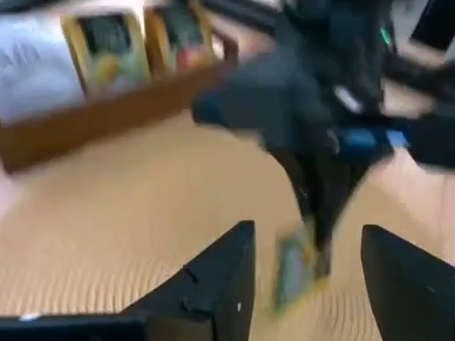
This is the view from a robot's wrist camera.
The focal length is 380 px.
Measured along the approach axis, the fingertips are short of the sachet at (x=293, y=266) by 12.3 centimeters.
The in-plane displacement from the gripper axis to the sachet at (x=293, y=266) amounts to 0.1 centimeters to the left and 9.1 centimeters down.
